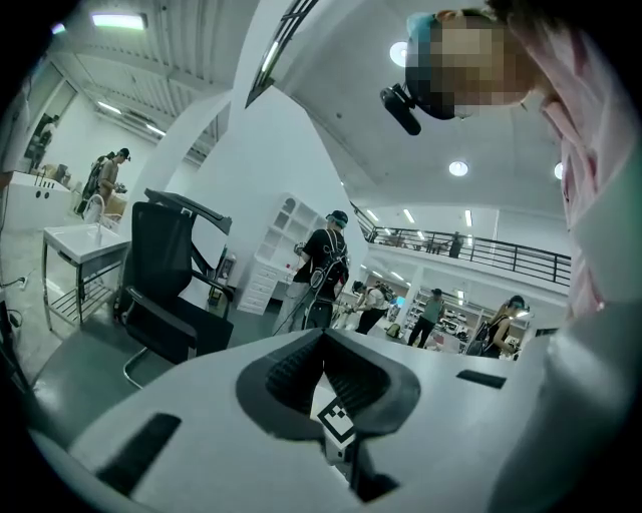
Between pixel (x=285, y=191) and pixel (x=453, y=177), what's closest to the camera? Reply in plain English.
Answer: Pixel (x=285, y=191) is the nearer one.
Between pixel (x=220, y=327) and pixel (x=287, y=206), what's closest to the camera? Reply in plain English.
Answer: Pixel (x=220, y=327) is the nearer one.
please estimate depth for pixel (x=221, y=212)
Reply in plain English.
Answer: 1.98 m or so.
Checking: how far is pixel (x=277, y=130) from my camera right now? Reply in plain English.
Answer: It's roughly 2.12 m from the lens.
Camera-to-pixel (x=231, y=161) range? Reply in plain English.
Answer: Roughly 1.88 m from the viewpoint.
